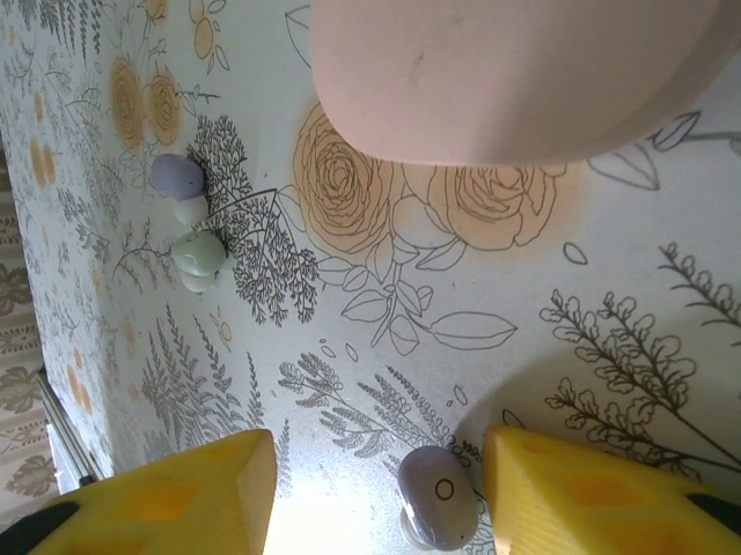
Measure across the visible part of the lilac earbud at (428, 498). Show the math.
Actual span: about 1.6 cm
Edges: (402, 500), (476, 495)
Span in pixels = sqrt((476 - 402)^2 + (500 - 495)^2) = 74 px
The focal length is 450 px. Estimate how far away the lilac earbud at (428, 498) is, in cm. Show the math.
Depth = focal length * actual span / span in pixels = 450 * 1.6 / 74 = 9.7 cm
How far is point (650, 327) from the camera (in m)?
0.07
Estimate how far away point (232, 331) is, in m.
0.17
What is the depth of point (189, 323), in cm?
19.9
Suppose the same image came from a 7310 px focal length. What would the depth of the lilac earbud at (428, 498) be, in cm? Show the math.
Depth = focal length * actual span / span in pixels = 7310 * 1.6 / 74 = 158.1 cm
